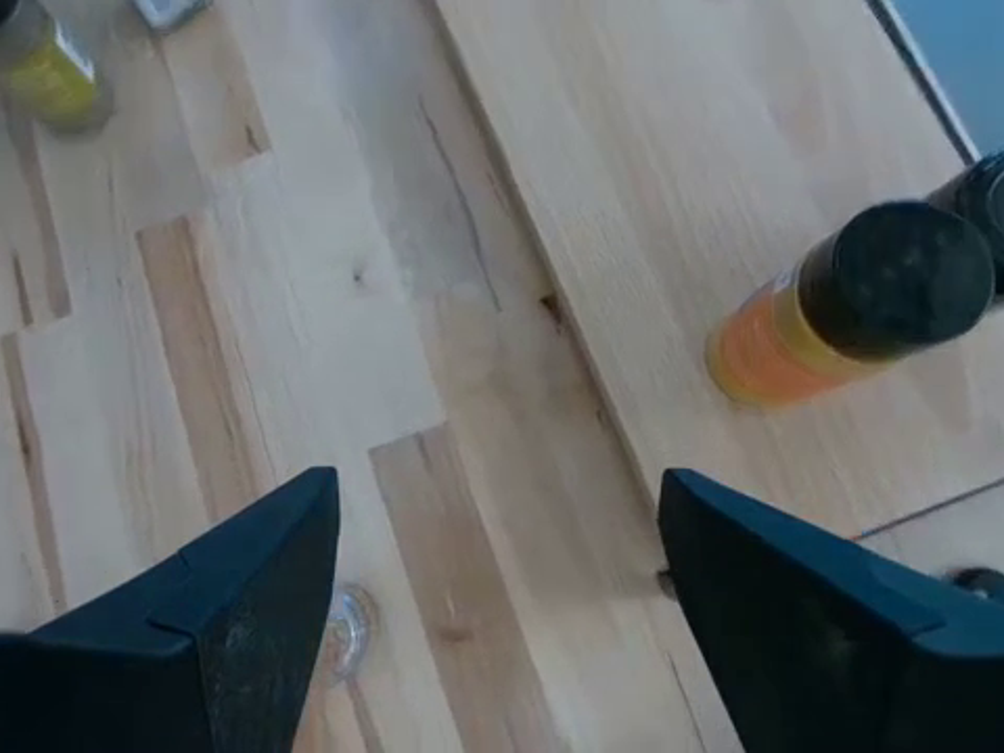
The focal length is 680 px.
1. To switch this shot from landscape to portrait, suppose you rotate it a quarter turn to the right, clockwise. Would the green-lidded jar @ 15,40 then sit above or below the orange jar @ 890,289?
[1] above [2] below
[1]
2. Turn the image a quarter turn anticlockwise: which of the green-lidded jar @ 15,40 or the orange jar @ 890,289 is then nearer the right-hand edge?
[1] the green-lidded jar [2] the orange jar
[2]
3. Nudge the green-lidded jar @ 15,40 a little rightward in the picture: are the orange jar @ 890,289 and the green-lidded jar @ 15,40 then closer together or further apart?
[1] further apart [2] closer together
[2]
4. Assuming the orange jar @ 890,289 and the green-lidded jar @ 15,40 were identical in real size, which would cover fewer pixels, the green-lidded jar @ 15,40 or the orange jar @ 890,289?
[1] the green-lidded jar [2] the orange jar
[1]
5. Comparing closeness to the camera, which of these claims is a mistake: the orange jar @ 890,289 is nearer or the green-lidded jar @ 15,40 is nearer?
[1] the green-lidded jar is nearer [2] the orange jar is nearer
[1]
